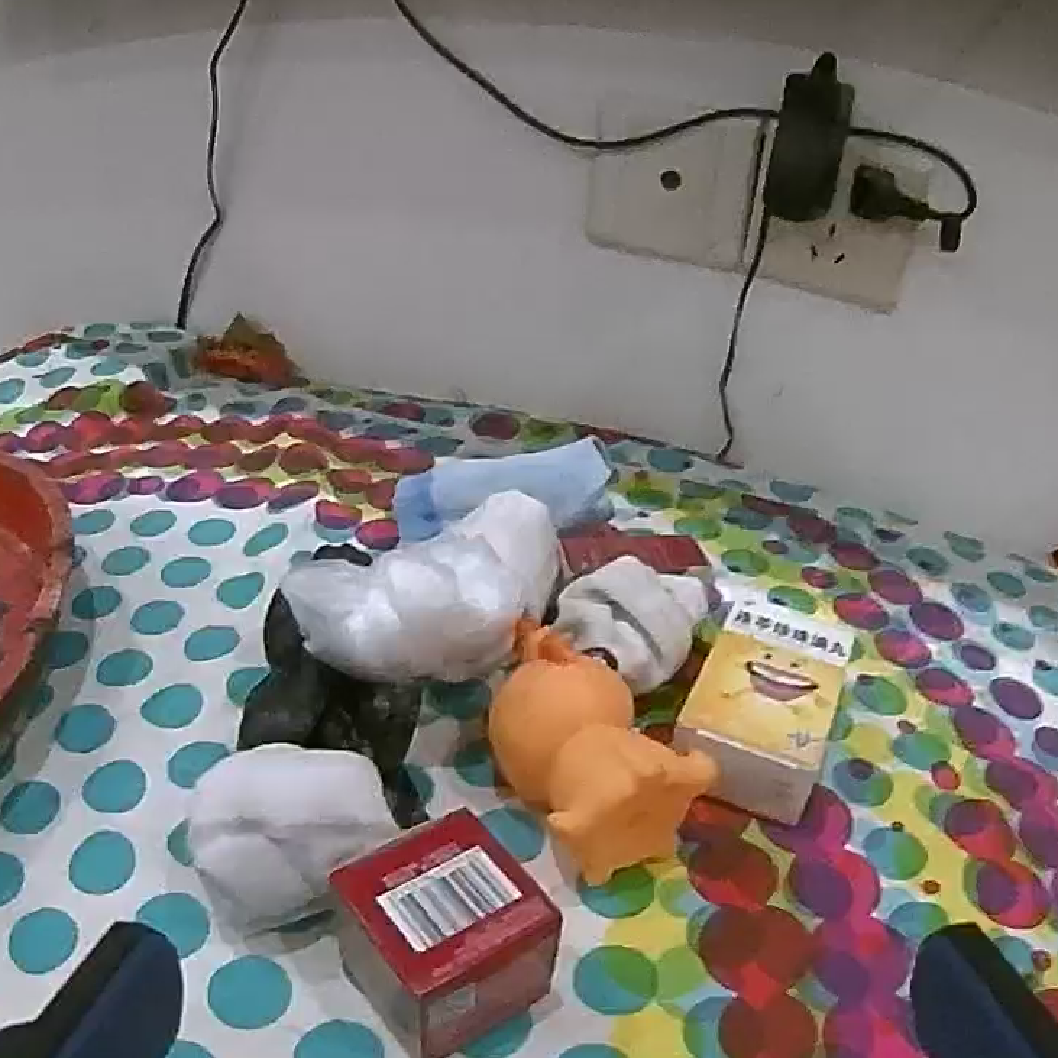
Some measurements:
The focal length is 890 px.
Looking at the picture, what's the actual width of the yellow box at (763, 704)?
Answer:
Maybe 2.0 in.
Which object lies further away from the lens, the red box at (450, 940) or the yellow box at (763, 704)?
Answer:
The yellow box is further.
